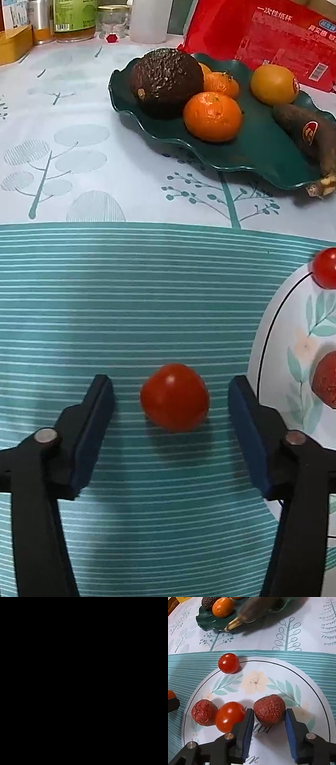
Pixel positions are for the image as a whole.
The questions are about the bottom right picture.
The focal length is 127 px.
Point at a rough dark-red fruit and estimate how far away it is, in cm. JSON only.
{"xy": [269, 710], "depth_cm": 10.8}
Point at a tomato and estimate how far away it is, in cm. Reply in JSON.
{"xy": [229, 716], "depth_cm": 11.6}
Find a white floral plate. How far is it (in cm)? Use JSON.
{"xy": [310, 693], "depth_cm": 13.3}
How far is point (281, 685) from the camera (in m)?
0.145
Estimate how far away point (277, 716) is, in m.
0.109
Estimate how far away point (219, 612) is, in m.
0.206
